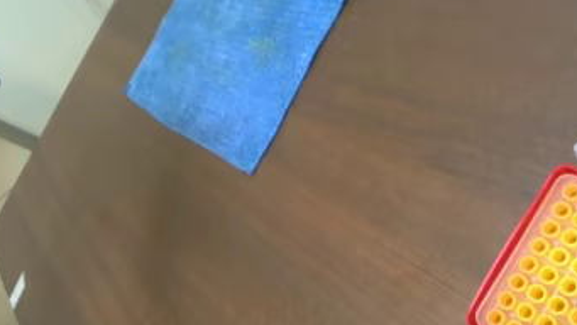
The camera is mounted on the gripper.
### How far does the cloth at (276,9) sit from pixel (207,70)? Answer in cm.
9.9 cm or so.

### How far does pixel (66,26) sit from pixel (408,227)? Answer in cm.
145.6 cm or so.

### How far does pixel (340,244) sit from pixel (484,298)? Answer in cm.
14.6 cm or so.

### How far does pixel (549,0) sit from pixel (432,31)? Answer in cm.
7.7 cm or so.

